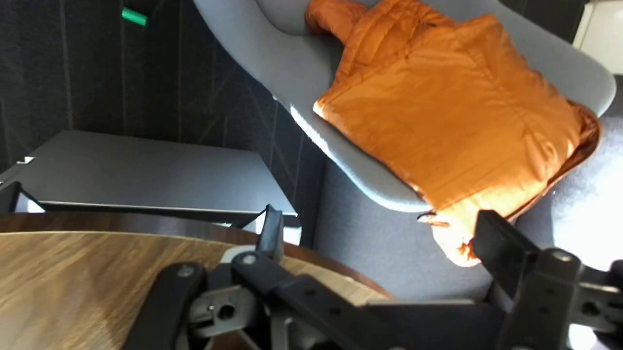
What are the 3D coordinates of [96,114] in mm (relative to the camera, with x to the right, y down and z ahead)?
(-682, -198, 1120)

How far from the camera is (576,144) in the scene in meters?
0.515

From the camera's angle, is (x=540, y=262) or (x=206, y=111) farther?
(x=206, y=111)

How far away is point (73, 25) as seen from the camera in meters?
1.021

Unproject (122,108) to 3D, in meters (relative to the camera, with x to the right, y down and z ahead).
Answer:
(-0.609, -0.221, 1.135)

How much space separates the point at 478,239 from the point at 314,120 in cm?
53.2

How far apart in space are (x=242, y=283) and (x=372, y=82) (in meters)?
0.519

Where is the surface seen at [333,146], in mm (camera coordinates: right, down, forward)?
(34, -54, 617)

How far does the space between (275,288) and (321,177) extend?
52.31 inches

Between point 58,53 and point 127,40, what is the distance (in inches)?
7.58

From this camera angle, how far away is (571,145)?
0.513 m

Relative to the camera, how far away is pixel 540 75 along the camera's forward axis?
0.553 m

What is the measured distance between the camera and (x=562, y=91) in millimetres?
597

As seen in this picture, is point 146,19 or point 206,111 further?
point 206,111

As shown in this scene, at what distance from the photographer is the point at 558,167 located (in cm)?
51.0

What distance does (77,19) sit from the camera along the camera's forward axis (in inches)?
40.13

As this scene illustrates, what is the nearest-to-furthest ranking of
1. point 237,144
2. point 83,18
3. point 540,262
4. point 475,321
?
1. point 475,321
2. point 540,262
3. point 83,18
4. point 237,144

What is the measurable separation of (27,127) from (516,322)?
1356 mm

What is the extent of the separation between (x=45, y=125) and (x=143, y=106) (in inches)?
11.10

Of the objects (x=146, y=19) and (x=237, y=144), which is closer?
(x=146, y=19)

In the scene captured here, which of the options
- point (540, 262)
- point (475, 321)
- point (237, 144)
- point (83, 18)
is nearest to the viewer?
point (475, 321)

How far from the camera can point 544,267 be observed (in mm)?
110

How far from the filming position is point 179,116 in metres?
1.194
